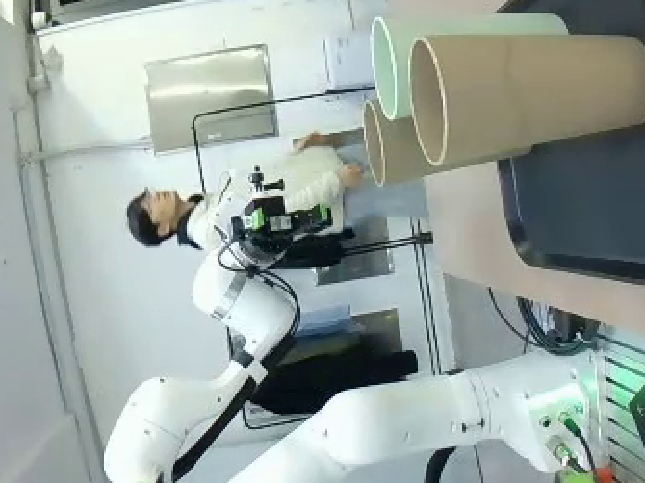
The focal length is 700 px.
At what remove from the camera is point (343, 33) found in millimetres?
4427

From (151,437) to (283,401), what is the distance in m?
3.267

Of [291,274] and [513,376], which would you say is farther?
[291,274]

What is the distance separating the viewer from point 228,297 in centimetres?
112.6

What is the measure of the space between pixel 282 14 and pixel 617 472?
4.025m

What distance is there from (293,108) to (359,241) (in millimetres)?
939

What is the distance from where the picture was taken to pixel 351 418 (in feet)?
2.936

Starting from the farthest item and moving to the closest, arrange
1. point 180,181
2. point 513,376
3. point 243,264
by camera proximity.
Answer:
point 180,181 → point 243,264 → point 513,376

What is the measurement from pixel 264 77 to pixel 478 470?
2951mm

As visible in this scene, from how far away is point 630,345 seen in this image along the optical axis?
81.2 cm

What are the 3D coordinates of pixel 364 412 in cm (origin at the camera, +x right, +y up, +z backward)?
(5.5, -22.5, -89.9)

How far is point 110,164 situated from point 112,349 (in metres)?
1.157

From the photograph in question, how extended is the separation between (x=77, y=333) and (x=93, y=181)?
95.6 centimetres

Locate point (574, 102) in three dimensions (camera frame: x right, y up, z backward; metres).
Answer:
(0.162, 0.092, -0.428)

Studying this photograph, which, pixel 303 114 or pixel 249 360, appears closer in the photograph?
pixel 249 360

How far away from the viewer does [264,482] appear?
911 millimetres

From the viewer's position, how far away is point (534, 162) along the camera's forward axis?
0.670 m

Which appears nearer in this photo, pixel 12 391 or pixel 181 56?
pixel 12 391

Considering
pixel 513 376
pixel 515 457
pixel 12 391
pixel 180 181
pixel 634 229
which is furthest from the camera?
pixel 180 181

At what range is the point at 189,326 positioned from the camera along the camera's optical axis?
427.1 centimetres

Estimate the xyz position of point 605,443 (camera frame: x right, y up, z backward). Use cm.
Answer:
(39.4, -27.8, -89.0)

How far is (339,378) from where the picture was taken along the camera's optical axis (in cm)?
421.1

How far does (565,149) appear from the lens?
1.958ft
